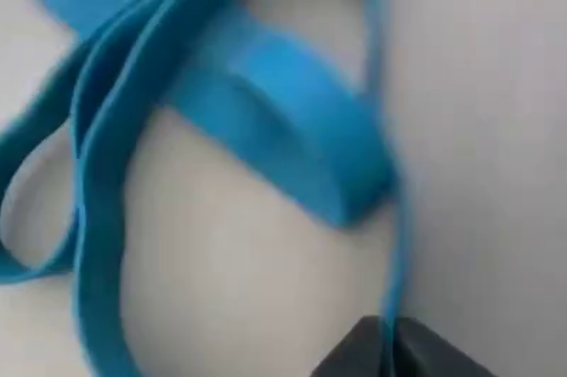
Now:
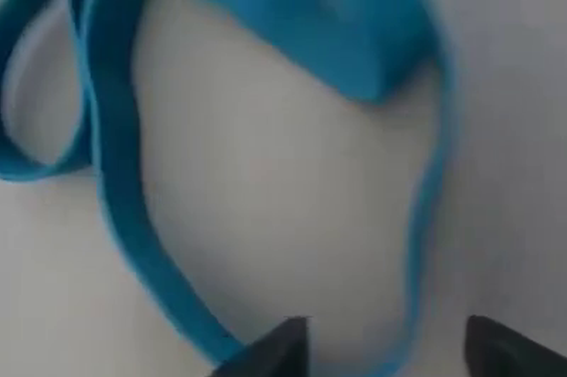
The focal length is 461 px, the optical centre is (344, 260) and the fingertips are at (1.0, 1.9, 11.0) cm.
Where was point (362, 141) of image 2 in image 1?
[335, 258]
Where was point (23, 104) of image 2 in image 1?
[18, 213]
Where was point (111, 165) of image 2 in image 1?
[91, 266]
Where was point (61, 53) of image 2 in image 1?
[60, 175]
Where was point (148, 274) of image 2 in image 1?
[106, 369]
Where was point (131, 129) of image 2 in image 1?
[115, 237]
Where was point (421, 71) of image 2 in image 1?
[386, 199]
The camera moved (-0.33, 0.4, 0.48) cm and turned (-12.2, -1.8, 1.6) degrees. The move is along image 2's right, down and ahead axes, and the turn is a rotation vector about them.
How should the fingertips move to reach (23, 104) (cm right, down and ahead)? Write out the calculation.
Same point in image 1: (18, 213)
Lens distortion: small, but there's too little parallax to triangulate reliably
Depth by eye ≈ 12.6 cm
Right of the camera = (x - centre x) * depth / focal length = (23 - 344) * 12.6 / 461 = -8.8 cm
Down from the camera = (y - centre y) * depth / focal length = (104 - 260) * 12.6 / 461 = -4.3 cm
Offset = (right, down, depth) - fingertips = (-8.8, -4.3, 12.6) - (1.0, 1.9, 11.0) = (-9.8, -6.2, 1.6) cm
Between the fingers? no
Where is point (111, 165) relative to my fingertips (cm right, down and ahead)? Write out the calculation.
Same point in image 1: (91, 266)
Lens distortion: small, but there's too little parallax to triangulate reliably
Depth by eye ≈ 11.7 cm
Right of the camera = (x - centre x) * depth / focal length = (111 - 344) * 11.7 / 461 = -5.9 cm
Down from the camera = (y - centre y) * depth / focal length = (165 - 260) * 11.7 / 461 = -2.4 cm
Offset = (right, down, depth) - fingertips = (-5.9, -2.4, 11.7) - (1.0, 1.9, 11.0) = (-6.9, -4.3, 0.7) cm
Between the fingers? no
